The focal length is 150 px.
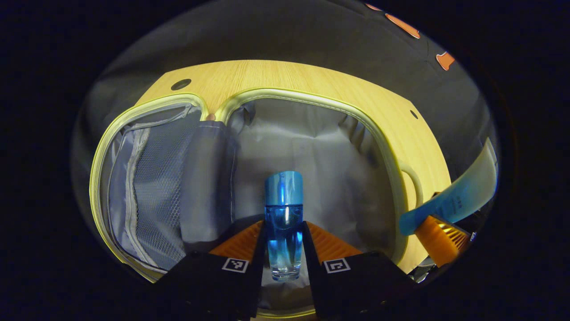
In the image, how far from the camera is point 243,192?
0.548 ft

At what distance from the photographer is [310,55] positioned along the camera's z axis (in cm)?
32.9

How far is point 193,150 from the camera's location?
113 millimetres

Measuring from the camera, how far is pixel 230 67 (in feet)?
0.99

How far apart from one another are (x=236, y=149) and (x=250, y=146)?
0.083 feet

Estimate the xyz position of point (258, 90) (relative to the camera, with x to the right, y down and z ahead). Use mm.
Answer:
(-34, -108, 166)

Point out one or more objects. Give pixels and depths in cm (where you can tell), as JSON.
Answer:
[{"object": "mesh pocket", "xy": [152, 178]}, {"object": "open suitcase", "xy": [311, 134], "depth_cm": 22.6}, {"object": "blue glass bottle", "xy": [284, 222]}, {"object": "wooden table", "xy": [276, 76], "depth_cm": 31.1}]

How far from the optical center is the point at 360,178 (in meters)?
0.19

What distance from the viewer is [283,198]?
5.01 inches

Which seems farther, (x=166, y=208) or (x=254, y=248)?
(x=166, y=208)

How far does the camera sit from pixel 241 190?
0.548 feet

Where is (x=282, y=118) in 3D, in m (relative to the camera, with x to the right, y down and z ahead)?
(-0.003, -0.076, 0.208)

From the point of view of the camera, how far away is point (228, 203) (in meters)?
0.14

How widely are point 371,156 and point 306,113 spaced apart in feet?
0.41

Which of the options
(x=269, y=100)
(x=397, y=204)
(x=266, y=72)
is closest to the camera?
(x=397, y=204)

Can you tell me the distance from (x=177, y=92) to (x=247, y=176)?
305 mm

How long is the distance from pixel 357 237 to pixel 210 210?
19.1 centimetres
